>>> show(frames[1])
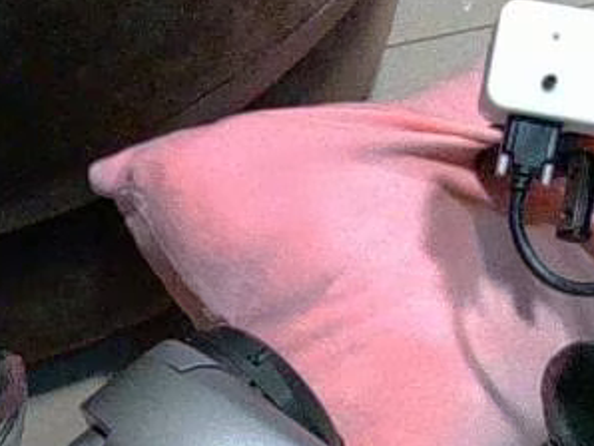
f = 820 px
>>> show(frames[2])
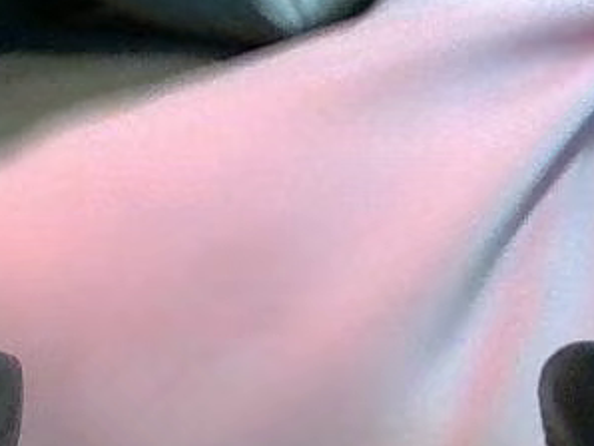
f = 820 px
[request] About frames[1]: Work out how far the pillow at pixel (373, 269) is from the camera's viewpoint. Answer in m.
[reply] Estimated at 0.430 m.
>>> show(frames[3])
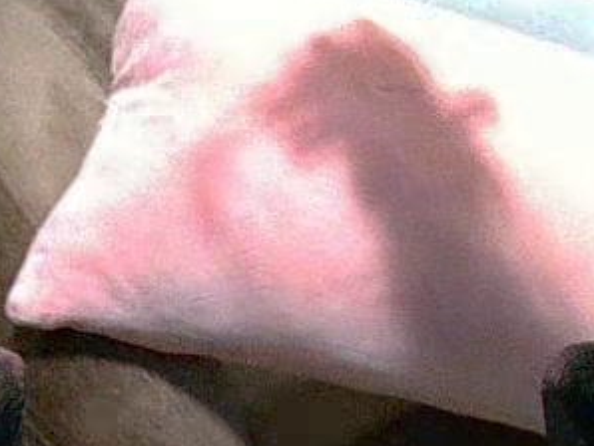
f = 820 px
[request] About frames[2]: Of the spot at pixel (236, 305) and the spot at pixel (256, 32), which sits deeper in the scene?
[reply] The spot at pixel (256, 32) is farther.
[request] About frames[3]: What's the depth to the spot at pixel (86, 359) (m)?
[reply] Depth: 0.443 m.
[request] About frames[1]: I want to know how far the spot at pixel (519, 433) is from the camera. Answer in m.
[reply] Approximately 0.415 m.
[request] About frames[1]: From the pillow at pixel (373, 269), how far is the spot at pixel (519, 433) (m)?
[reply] About 0.110 m, straight-line.
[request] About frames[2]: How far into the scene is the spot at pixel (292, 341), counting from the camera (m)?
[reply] Close to 0.159 m.
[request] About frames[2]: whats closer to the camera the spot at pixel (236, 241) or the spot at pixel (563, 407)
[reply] The spot at pixel (563, 407) is closer.
